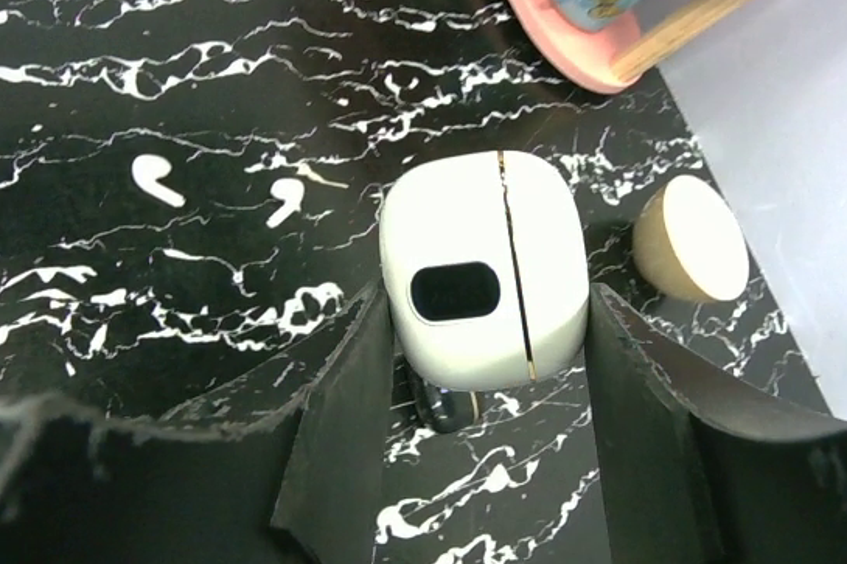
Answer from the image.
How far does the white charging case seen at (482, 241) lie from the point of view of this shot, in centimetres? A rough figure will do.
I'd say 12 centimetres.

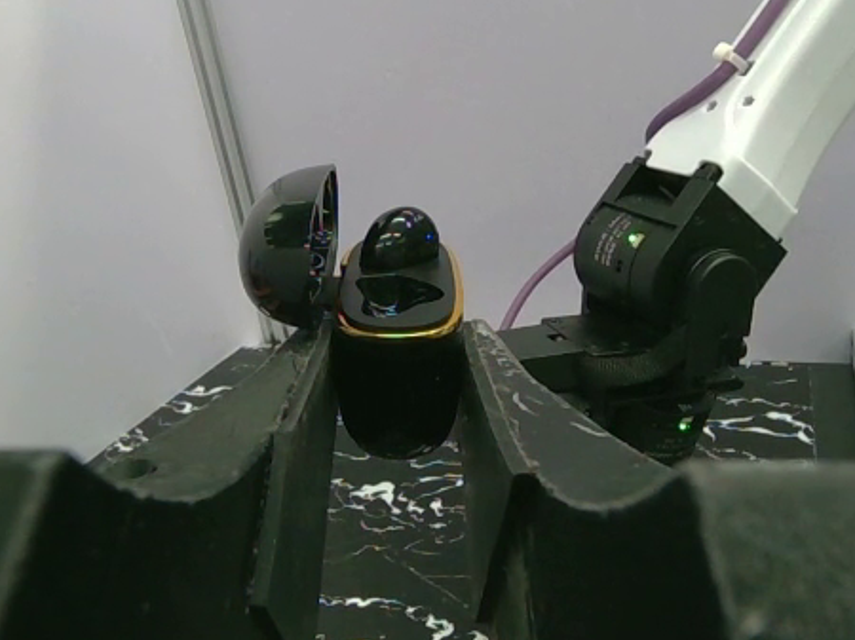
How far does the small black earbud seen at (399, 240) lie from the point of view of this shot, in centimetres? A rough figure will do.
I'd say 14 centimetres.

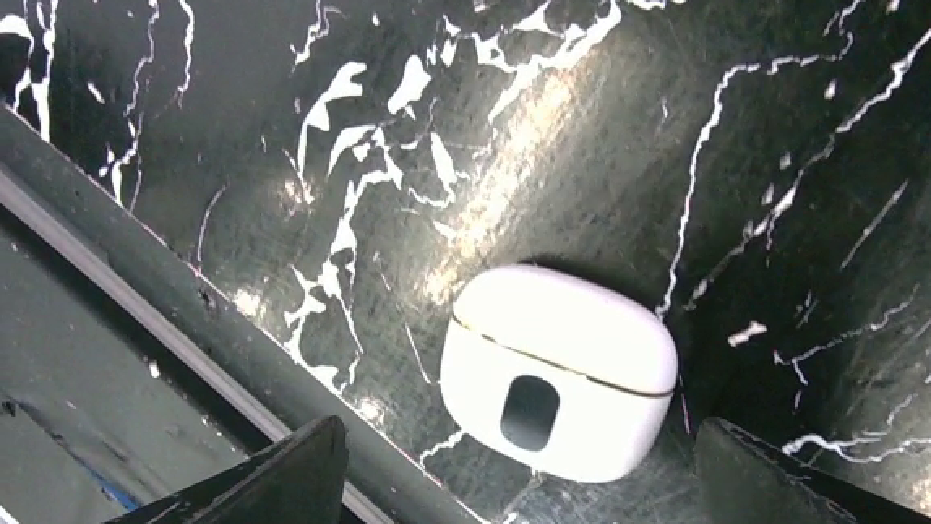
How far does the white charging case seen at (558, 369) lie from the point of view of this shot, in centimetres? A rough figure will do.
I'd say 14 centimetres.

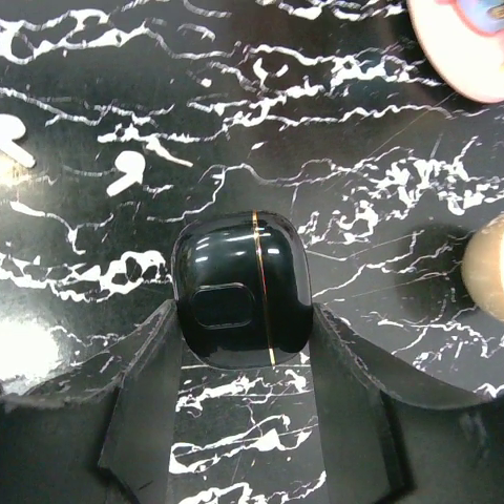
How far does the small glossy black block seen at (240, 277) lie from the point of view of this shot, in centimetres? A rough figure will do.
I'd say 13 centimetres.

